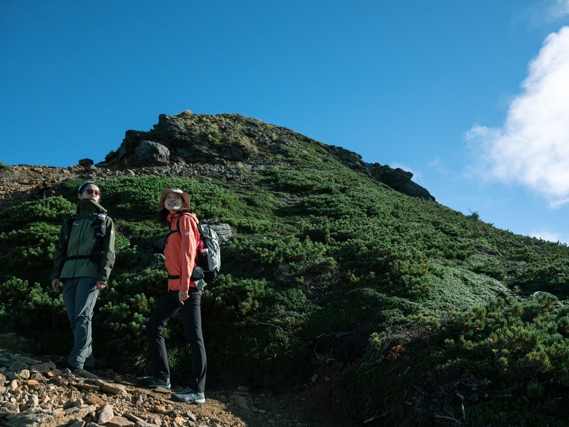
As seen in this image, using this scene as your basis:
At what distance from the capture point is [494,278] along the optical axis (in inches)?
391

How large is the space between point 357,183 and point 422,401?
17.9m

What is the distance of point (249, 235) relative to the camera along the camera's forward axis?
11.0 m

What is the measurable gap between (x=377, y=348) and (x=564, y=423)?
224 centimetres

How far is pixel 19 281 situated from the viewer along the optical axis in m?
8.09

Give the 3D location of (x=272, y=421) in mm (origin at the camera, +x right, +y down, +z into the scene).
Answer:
(-155, 2612, 5300)

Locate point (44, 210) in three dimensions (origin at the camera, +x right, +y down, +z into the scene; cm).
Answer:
(-629, -8, 1117)

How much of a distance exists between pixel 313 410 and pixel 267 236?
5.70m

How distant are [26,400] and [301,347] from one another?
12.0 ft

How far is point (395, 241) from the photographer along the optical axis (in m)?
11.1

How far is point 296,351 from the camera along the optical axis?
21.2 ft

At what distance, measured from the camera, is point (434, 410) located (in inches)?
178

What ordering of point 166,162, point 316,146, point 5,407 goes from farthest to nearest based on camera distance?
point 316,146
point 166,162
point 5,407

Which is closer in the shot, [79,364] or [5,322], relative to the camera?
[79,364]

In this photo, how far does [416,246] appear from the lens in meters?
10.8

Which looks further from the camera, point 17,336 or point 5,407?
point 17,336

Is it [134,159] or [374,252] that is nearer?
[374,252]

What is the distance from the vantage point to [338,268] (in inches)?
347

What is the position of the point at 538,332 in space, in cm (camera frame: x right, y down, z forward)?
(312, 146, 517)

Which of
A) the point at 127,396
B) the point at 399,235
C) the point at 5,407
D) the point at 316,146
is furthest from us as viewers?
the point at 316,146

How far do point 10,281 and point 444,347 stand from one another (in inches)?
304

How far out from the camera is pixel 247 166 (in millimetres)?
23100

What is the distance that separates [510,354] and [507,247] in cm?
997
